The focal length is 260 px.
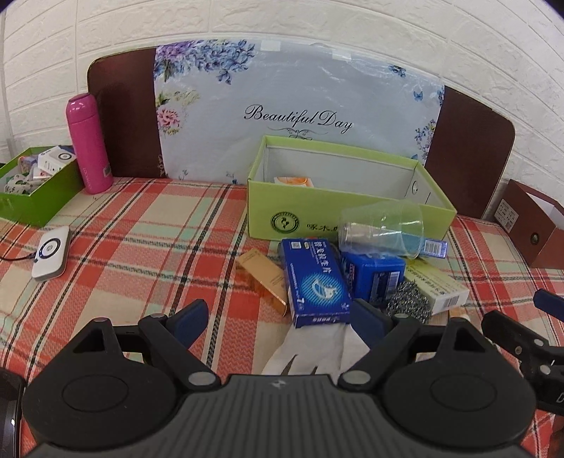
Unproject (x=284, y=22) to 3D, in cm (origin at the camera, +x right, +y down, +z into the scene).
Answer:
(0.9, -33.2, 30.1)

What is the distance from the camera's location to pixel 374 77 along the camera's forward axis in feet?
1.079

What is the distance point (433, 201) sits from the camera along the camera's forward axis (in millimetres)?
351

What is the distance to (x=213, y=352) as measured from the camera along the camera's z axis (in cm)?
23.1

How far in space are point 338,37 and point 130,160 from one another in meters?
0.435

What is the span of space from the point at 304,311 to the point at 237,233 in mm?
170

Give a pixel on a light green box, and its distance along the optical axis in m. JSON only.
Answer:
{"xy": [345, 208], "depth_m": 0.293}

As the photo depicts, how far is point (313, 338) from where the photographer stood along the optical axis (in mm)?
226

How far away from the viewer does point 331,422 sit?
0.147 feet

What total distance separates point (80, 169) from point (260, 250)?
38.9 cm

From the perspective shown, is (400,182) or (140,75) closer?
(140,75)

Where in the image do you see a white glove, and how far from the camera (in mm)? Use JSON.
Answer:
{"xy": [310, 352], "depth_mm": 217}

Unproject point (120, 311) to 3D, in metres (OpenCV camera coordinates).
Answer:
(-0.175, 0.081, 0.244)

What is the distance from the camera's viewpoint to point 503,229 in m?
0.436

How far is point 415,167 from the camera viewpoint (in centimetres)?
41.1

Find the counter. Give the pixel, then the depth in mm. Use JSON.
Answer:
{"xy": [141, 247], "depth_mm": 318}

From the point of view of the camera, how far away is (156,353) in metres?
0.072

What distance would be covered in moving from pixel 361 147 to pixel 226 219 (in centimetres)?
25.1

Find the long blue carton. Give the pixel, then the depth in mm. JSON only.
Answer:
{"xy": [316, 282], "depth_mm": 250}

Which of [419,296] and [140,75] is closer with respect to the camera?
[419,296]
